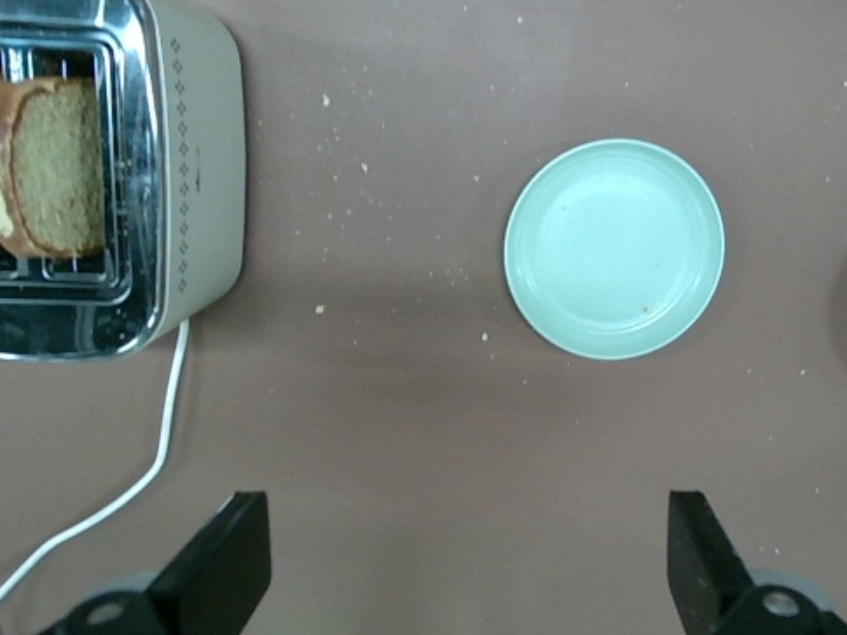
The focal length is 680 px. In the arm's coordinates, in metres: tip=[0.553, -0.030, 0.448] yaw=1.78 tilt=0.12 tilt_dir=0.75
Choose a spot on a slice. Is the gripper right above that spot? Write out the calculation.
Slice: pixel (41, 124)
Where the gripper would land: (471, 226)
Gap right in the image ≈ -0.237 m
Gap up in the image ≈ 0.096 m
Image right, in the arm's axes = (cos(yaw), sin(yaw)) = (cos(1.78), sin(1.78)) = (-0.208, 0.978)
Image up, in the arm's axes = (-sin(yaw), cos(yaw)) = (-0.978, -0.208)
Move = gap right * image right + gap up * image up = -0.237 * (-0.208, 0.978) + 0.096 * (-0.978, -0.208) = (-0.045, -0.252) m
Target = tip + move = (0.553, -0.030) + (-0.045, -0.252) = (0.508, -0.282) m
Distance to move = sqrt((-0.045)^2 + (-0.252)^2) = 0.256 m
Lined up (within 0.02 m)? 0.256 >= 0.02, so no
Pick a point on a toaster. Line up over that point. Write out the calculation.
Toaster: pixel (37, 11)
Where the gripper would land: (471, 226)
Gap right in the image ≈ -0.245 m
Gap up in the image ≈ 0.161 m
Image right, in the arm's axes = (cos(yaw), sin(yaw)) = (cos(1.78), sin(1.78)) = (-0.208, 0.978)
Image up, in the arm's axes = (-sin(yaw), cos(yaw)) = (-0.978, -0.208)
Move = gap right * image right + gap up * image up = -0.245 * (-0.208, 0.978) + 0.161 * (-0.978, -0.208) = (-0.106, -0.273) m
Target = tip + move = (0.553, -0.030) + (-0.106, -0.273) = (0.447, -0.303) m
Distance to move = sqrt((-0.106)^2 + (-0.273)^2) = 0.293 m
Lined up to begin with (within 0.02 m)? 0.293 >= 0.02, so no
